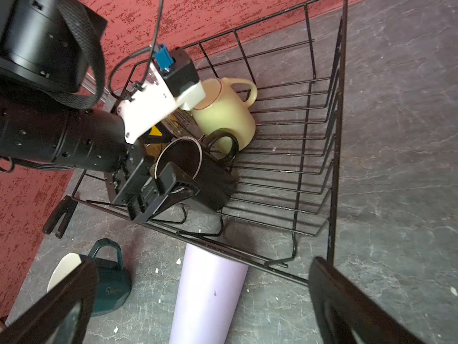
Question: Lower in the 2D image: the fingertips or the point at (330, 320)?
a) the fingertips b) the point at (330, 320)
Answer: b

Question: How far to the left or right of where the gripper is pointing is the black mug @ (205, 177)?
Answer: 6 millimetres to the right

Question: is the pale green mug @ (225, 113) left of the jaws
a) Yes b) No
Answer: b

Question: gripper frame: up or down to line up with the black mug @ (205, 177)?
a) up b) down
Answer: b

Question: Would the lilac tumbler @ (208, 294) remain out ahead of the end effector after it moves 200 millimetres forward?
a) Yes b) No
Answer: b

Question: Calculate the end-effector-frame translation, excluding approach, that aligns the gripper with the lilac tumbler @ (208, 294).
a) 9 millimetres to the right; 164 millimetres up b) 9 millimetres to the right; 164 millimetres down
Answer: b

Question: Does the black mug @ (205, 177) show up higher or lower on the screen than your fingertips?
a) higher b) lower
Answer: a

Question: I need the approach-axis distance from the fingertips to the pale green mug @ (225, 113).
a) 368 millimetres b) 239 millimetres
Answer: b

